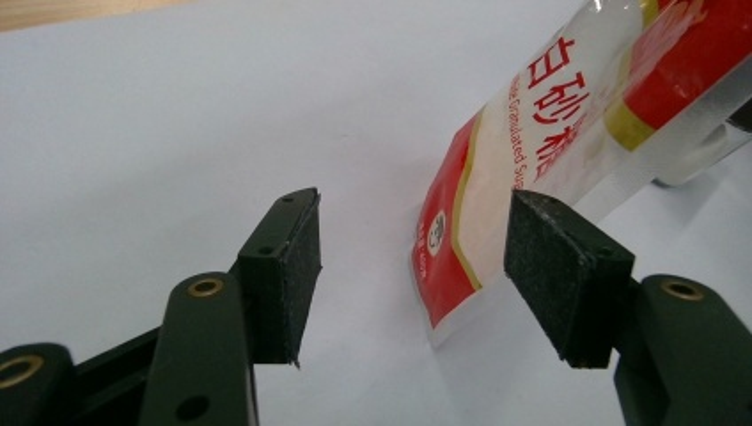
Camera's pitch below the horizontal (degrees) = 55
